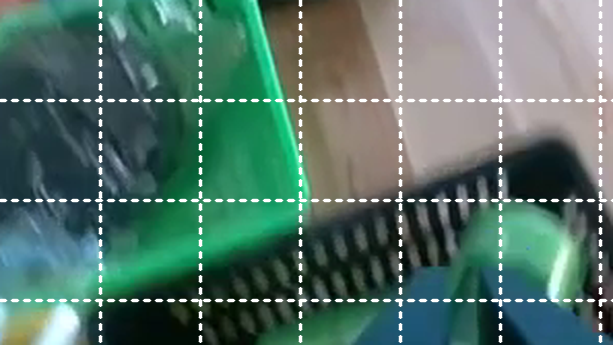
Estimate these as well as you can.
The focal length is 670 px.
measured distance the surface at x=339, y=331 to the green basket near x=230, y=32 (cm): 12
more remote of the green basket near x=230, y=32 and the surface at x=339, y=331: green basket near x=230, y=32
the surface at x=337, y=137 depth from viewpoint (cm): 27
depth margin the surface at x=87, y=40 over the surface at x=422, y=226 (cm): 4
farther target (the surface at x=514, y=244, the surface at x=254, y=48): surface at x=254, y=48
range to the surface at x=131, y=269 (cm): 21
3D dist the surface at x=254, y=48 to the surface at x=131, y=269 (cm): 9
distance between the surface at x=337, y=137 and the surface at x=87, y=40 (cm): 10
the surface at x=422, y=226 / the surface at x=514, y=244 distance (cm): 3
